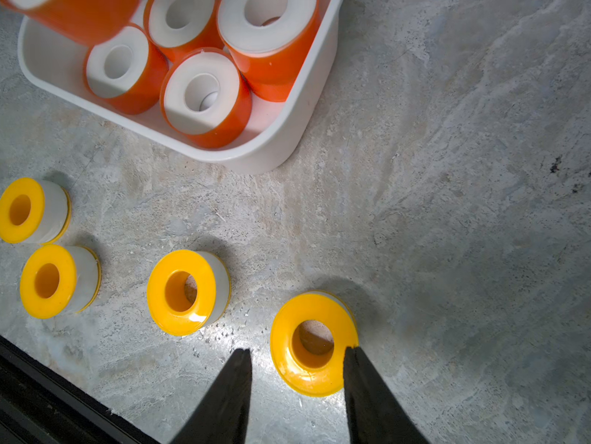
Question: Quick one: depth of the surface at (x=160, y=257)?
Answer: Estimated at 21 cm.

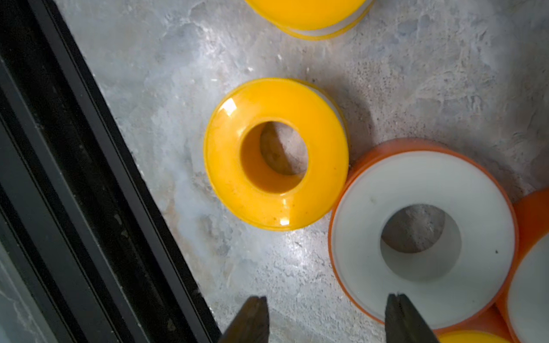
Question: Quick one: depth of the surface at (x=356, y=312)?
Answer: Estimated at 15 cm.

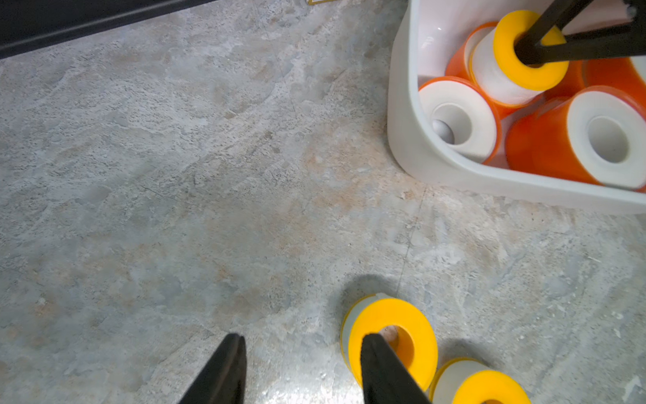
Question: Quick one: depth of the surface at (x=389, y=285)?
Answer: Estimated at 20 cm.

